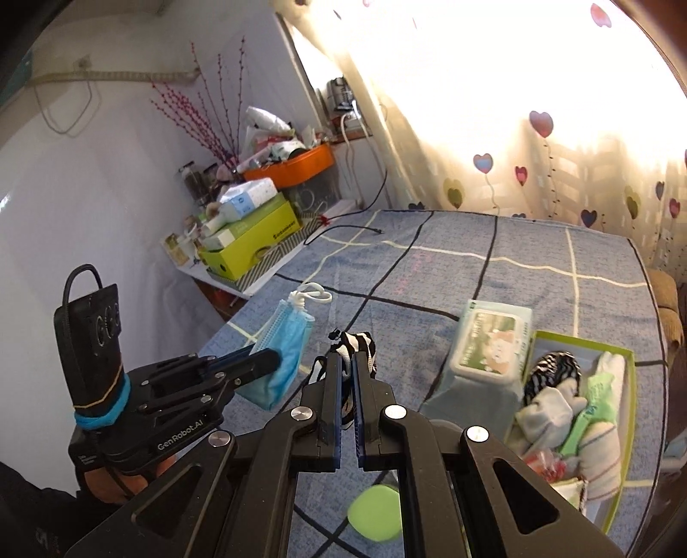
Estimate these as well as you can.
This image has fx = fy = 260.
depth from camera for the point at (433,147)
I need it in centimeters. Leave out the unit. 53.4
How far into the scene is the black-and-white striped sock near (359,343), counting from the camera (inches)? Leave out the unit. 5.5
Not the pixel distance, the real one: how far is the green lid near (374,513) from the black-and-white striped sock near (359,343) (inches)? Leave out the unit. 6.0
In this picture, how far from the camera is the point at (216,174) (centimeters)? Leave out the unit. 102.7
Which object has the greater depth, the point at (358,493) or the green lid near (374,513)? point at (358,493)
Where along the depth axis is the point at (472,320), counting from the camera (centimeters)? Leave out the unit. 26.6
